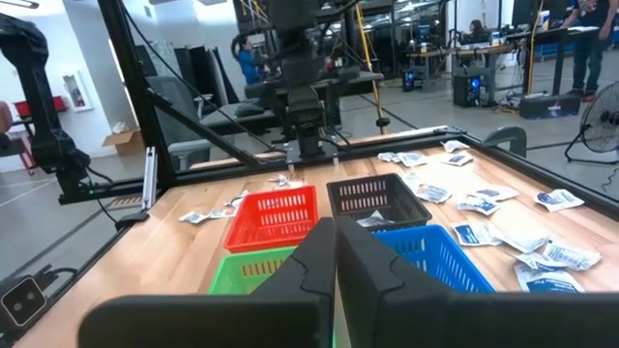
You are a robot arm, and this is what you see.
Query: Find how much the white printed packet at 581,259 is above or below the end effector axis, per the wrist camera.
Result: down 5.7 inches
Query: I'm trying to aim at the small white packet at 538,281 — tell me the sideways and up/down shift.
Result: right 8.6 inches; down 6.0 inches
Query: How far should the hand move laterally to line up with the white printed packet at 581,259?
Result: right 11.1 inches
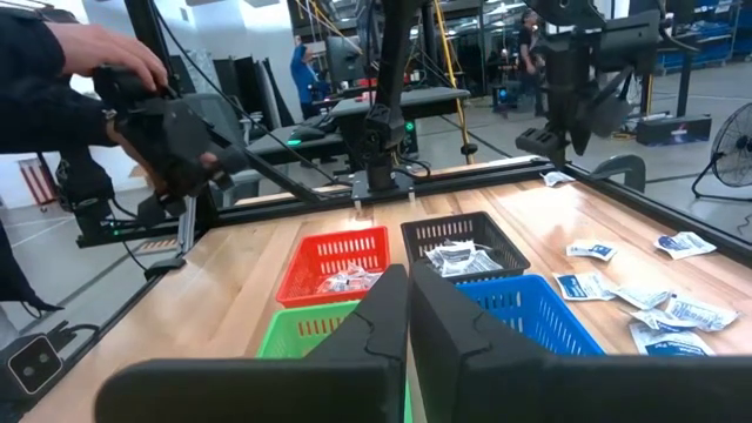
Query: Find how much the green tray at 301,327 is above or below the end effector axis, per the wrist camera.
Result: down 6.3 inches
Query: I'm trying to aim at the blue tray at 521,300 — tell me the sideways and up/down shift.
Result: right 4.6 inches; down 5.2 inches
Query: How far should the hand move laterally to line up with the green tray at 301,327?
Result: left 3.0 inches
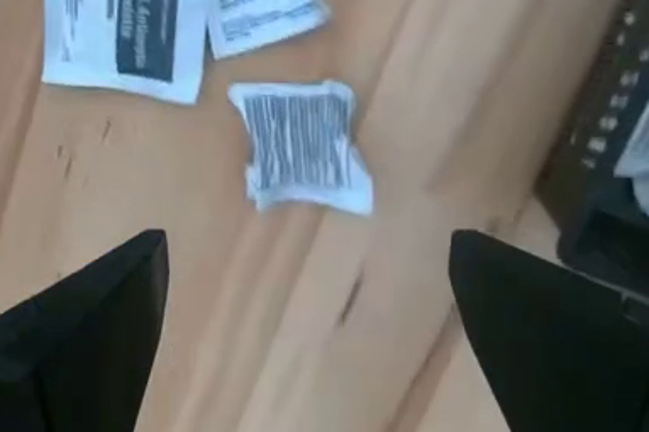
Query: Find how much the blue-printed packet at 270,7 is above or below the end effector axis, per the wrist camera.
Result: up 1.6 inches
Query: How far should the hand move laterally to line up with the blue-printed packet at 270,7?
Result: left 0.4 inches
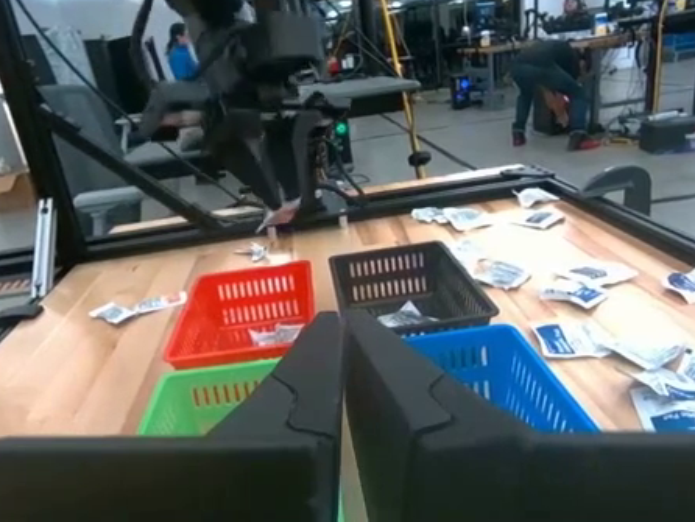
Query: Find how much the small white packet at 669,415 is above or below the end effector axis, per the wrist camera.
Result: down 6.1 inches
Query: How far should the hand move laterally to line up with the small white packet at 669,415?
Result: right 8.6 inches
